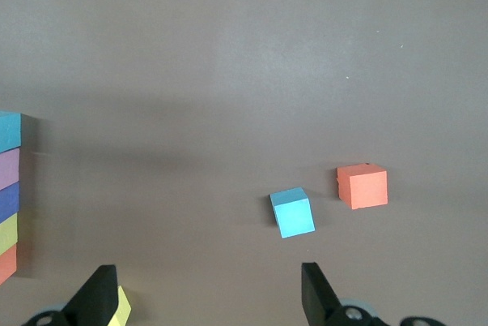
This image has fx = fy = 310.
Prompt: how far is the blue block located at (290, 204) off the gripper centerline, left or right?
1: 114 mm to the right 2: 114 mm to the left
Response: 1

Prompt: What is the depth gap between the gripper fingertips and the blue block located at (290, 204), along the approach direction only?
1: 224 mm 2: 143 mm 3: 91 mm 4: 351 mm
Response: 4

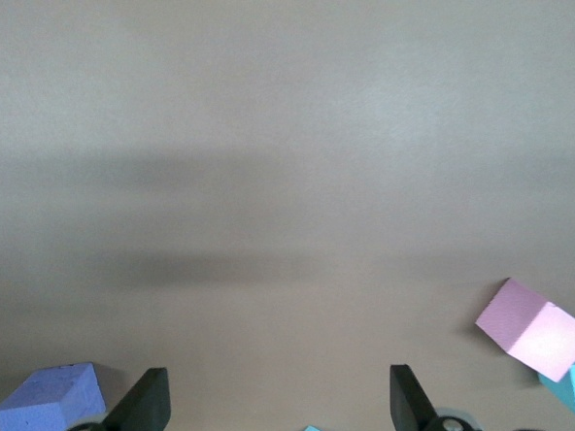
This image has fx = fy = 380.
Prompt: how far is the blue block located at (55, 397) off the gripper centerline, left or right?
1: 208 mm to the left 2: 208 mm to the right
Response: 1

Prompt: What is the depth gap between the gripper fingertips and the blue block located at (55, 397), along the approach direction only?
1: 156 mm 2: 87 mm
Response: 1

